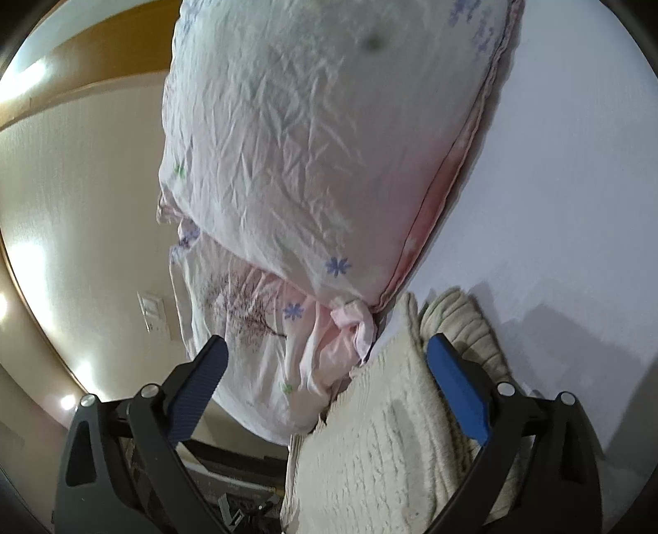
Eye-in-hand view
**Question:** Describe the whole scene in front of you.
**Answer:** Two pillows in white and pink covers with small blue flowers rest on a pale surface, beside a cream ribbed knit fabric. My dark gripper fingers with blue pads reach in from the bottom of the view, around the fabric. Behind is a light wall with a white plate on it, a curved wooden edge and some bright reflections.

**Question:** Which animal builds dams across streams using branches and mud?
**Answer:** The beaver

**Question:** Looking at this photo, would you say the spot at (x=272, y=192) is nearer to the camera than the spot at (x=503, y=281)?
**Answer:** no

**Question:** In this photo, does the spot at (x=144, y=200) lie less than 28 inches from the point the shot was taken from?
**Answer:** yes

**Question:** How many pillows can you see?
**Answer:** Two pillows

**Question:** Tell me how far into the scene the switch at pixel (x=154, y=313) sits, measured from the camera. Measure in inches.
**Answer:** 20.0 inches

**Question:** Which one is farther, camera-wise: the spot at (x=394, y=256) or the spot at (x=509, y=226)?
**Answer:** the spot at (x=394, y=256)

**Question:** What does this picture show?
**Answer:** It shows a gripper with blue pads at a cream knit fabric, next to floral pillows on a pale surface.

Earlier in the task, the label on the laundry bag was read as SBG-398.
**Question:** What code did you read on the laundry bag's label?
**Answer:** The laundry bag's label read SBG-398.

